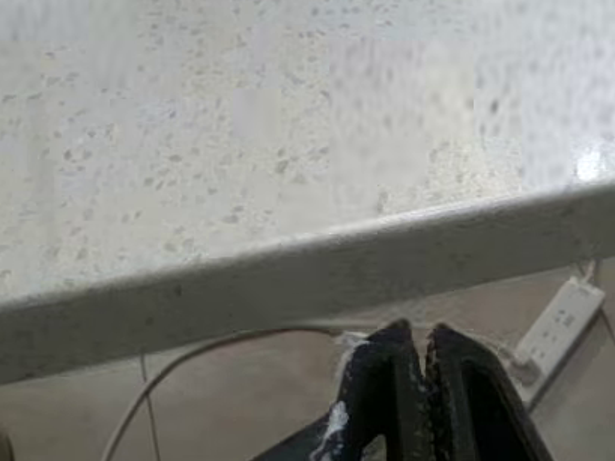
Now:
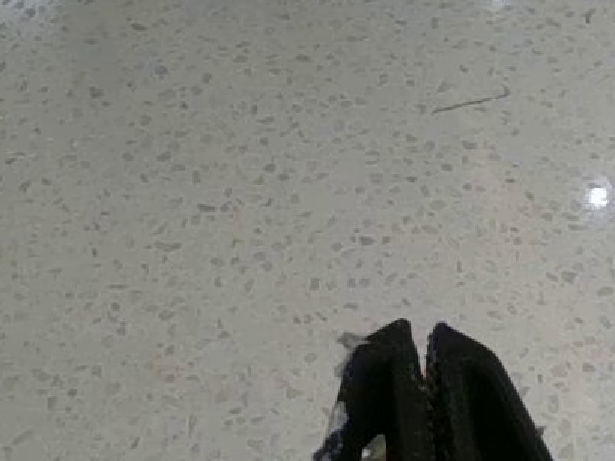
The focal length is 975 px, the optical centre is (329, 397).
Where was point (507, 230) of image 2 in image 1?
out of view
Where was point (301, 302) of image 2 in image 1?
[304, 23]
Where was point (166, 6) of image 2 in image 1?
out of view
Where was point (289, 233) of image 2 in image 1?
out of view
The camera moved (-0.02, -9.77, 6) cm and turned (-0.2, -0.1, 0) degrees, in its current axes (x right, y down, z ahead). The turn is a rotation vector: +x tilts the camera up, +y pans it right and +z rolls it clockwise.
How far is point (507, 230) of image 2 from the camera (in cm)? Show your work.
Same point in image 1: out of view, so can't triangulate
Estimated depth ≈ 26.8 cm
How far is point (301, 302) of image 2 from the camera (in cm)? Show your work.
Same point in image 1: (304, 23)
Lens distortion: small
With the camera's turn undone = (304, 23) rotated by (0.2, 0.1, 0) degrees = (306, 19)
Parallax in y = 19 - 302 = -283 px
Pixels from centre = 19 - 397 = -378 px
Depth = (focal length × move down - pixels from centre × move ahead) / parallax = (975 × (-9.77) - (-378) × 6) / (-283) = (-9525.75 - (-2268)) / (-283) = -7257.75 / (-283) = 25.6 cm
